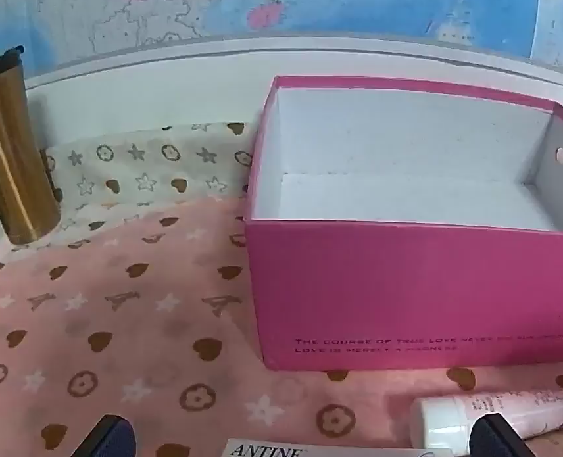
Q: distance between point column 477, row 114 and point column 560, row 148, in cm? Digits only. 9.7
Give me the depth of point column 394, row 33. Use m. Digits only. 0.361
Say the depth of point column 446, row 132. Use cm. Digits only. 37.5
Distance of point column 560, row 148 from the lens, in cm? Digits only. 34.2
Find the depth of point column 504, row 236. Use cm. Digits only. 16.1
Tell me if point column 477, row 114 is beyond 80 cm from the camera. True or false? False.
